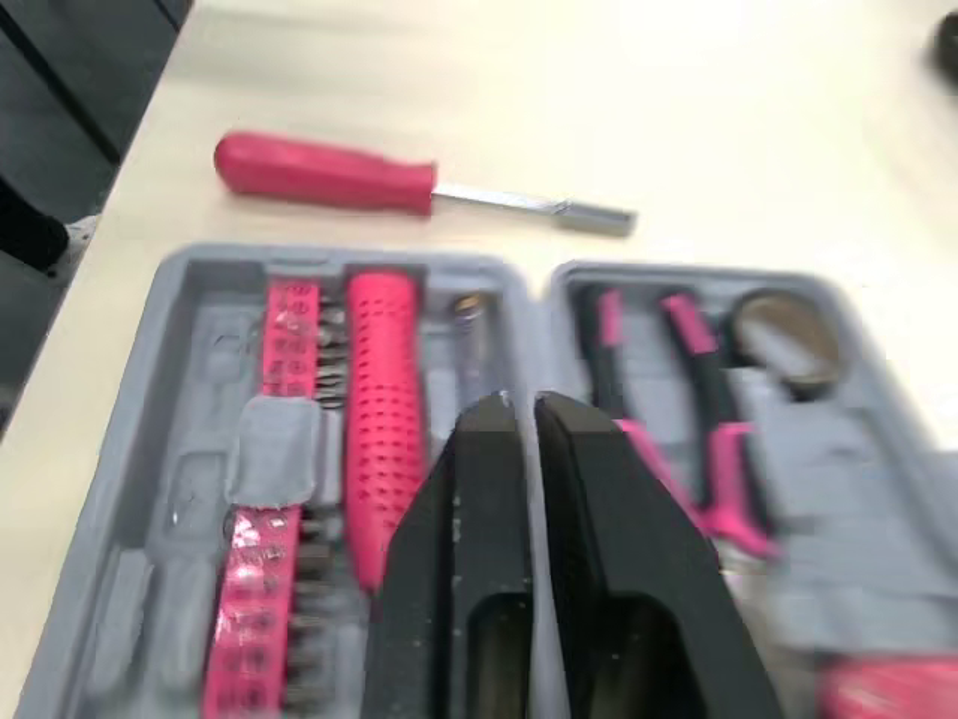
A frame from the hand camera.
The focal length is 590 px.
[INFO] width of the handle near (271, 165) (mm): 23
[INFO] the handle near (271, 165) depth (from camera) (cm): 22.3
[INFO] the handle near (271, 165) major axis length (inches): 3.3
